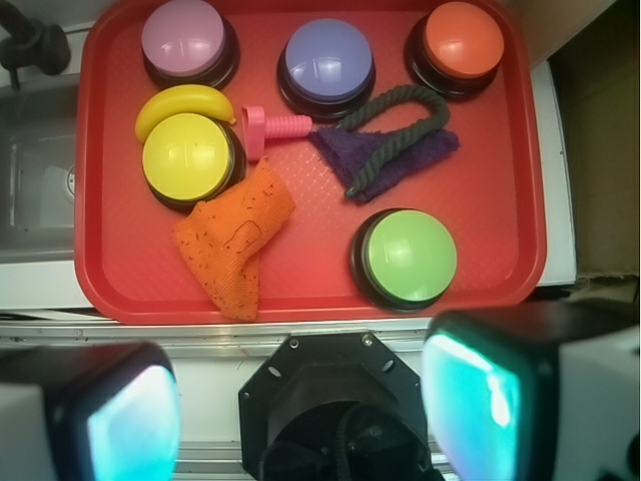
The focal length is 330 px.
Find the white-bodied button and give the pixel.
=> I can't answer that: there isn't a white-bodied button in the photo.
